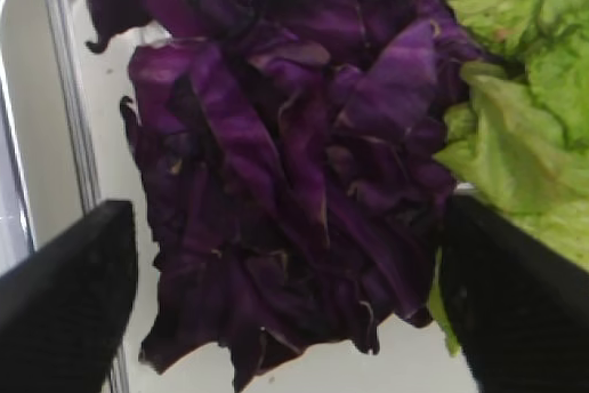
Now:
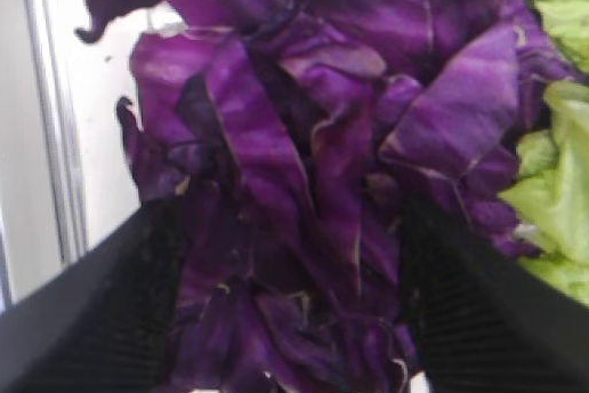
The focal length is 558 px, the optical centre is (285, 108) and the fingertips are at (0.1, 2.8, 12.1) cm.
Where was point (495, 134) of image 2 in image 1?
[423, 106]
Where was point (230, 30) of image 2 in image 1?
[207, 38]
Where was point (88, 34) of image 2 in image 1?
[95, 46]
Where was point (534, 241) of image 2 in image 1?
[475, 198]
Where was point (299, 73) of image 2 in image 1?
[263, 66]
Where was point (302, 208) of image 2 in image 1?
[276, 179]
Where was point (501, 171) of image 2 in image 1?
[431, 136]
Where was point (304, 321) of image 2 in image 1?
[284, 276]
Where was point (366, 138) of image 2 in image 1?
[322, 117]
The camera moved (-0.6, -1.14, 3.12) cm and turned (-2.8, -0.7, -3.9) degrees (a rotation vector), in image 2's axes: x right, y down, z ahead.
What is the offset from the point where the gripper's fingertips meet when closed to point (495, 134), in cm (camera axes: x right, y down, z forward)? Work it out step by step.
Match in image 1: (423, 106)
Lens distortion: small
With the camera's turn undone = (423, 106) rotated by (2.8, 0.7, 3.9) degrees = (431, 88)
Disparity in x = 431 - 495 = -64 px
Pixels from centre = 431 - 285 = 146 px
Depth = (focal length * move right - pixels from centre * move ahead) / disparity = (558 * (-0.6) - 146 * 3.12) / (-64) = (-334.8 - 455.52) / (-64) = -790.32 / (-64) = 12.3 cm
Right of the camera = (x - centre x) * depth / focal length = (495 - 285) * 12.3 / 558 = 4.6 cm
Down from the camera = (y - centre y) * depth / focal length = (134 - 108) * 12.3 / 558 = 0.6 cm
From the fingertips = (right, down, depth) - fingertips = (4.6, 0.6, 12.3) - (0.1, 2.8, 12.1) = (4.5, -2.2, 0.2) cm
Between the fingers? no
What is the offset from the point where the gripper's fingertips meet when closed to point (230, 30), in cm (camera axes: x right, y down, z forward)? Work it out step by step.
Match in image 1: (207, 38)
Lens distortion: small
With the camera's turn undone = (207, 38) rotated by (2.8, 0.7, 3.9) degrees = (219, 5)
Disparity in y = 5 - 30 = -25 px
Pixels from centre = 5 - 108 = -103 px
Depth = (focal length * move down - pixels from centre * move ahead) / disparity = (558 * (-1.14) - (-103) * 3.12) / (-25) = (-636.12 - (-321.36)) / (-25) = -314.76 / (-25) = 12.6 cm
Right of the camera = (x - centre x) * depth / focal length = (230 - 285) * 12.6 / 558 = -1.2 cm
Down from the camera = (y - centre y) * depth / focal length = (30 - 108) * 12.6 / 558 = -1.8 cm
From the fingertips = (right, down, depth) - fingertips = (-1.2, -1.8, 12.6) - (0.1, 2.8, 12.1) = (-1.3, -4.6, 0.5) cm
Between the fingers? no
